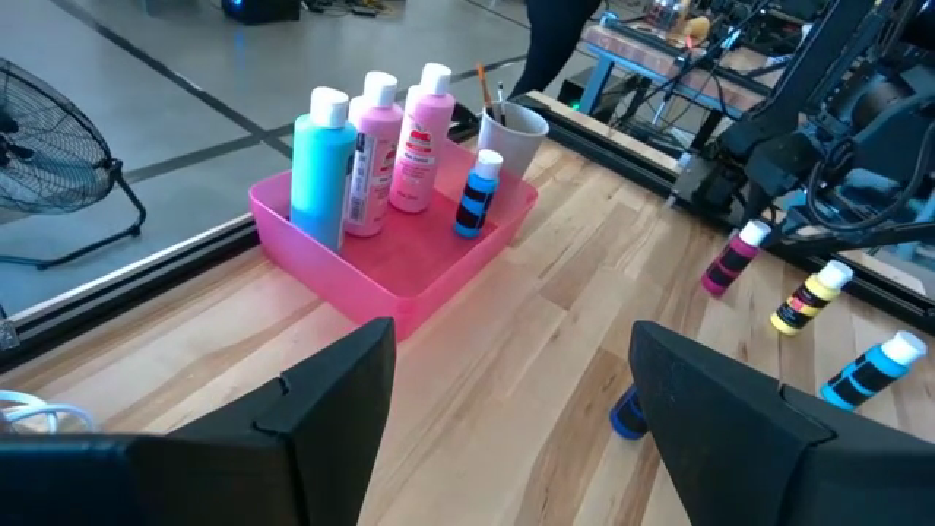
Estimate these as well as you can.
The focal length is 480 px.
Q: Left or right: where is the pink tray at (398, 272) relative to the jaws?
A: Left
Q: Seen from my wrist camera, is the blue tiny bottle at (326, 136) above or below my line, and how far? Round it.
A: Up: 1 inch
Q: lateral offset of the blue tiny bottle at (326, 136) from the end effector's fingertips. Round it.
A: Left: 5 inches
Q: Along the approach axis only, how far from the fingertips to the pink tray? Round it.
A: Approximately 14 inches
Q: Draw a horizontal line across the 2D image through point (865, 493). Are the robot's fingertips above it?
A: Yes
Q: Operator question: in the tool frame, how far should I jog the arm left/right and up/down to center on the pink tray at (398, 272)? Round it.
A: Left: 3 inches / down: 4 inches
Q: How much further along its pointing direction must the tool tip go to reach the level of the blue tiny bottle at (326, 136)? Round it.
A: Approximately 11 inches
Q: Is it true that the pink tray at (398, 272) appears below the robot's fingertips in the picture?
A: No
